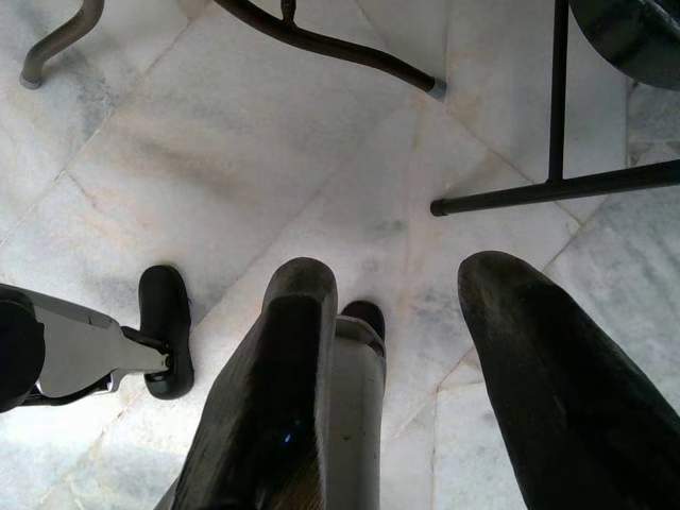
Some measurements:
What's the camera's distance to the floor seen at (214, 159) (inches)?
25.4 inches
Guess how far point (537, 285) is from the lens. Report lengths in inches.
3.1 inches
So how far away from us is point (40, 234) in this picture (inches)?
25.9 inches
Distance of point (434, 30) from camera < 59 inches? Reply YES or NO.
YES
